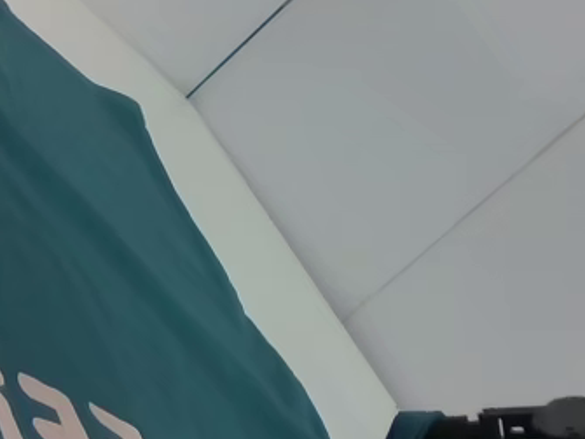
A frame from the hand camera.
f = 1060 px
The depth of the pale tiled floor @ <545, 56> is 42.1 in.
The depth of the surface at <355, 224> is 43.6 in.
The depth of the surface at <81, 278> is 19.2 in.
